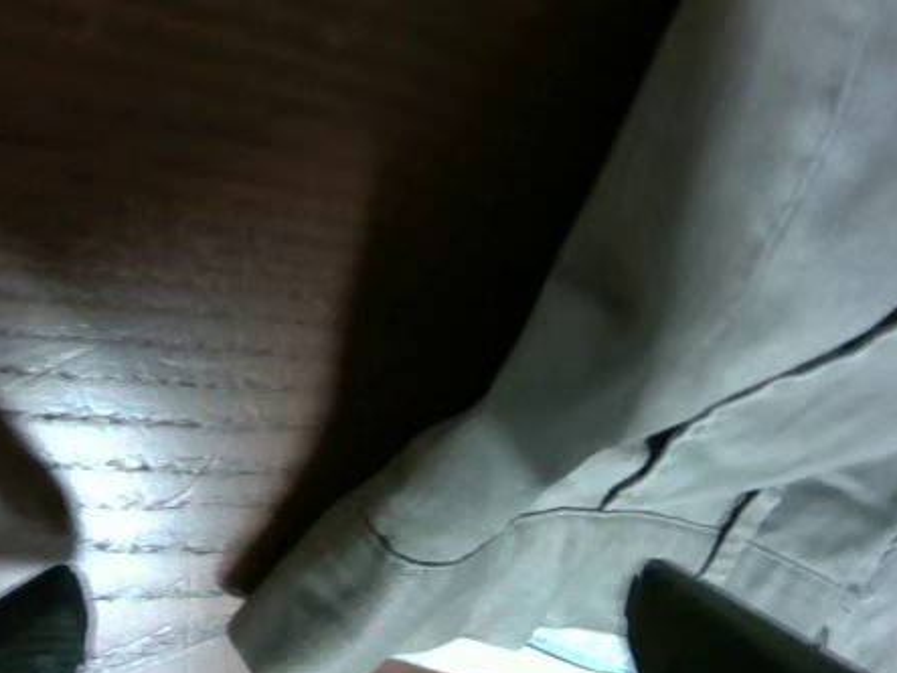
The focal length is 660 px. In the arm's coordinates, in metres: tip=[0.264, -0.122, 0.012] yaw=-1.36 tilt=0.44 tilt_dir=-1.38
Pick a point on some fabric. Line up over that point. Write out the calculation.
Fabric: at (731, 422)
Going straight down, the gripper lands at: (330, 563)
Offset right in the picture ≈ 0.084 m
Offset up in the picture ≈ 0.006 m
Picture right, in the arm's axes = (cos(yaw), sin(yaw)) = (cos(-1.36), sin(-1.36)) = (0.209, -0.978)
Picture up, in the arm's axes = (-sin(yaw), cos(yaw)) = (0.978, 0.209)
Move = offset right × picture right + offset up × picture up = 0.084 × (0.209, -0.978) + 0.006 × (0.978, 0.209) = (0.023, -0.081) m
New position = tip + move = (0.264, -0.122) + (0.023, -0.081) = (0.287, -0.203) m
Length of the move = √(0.023² + (-0.081)²) = 0.084 m
Lined up before the move (within 0.02 m)? 0.084 ≥ 0.02, so no
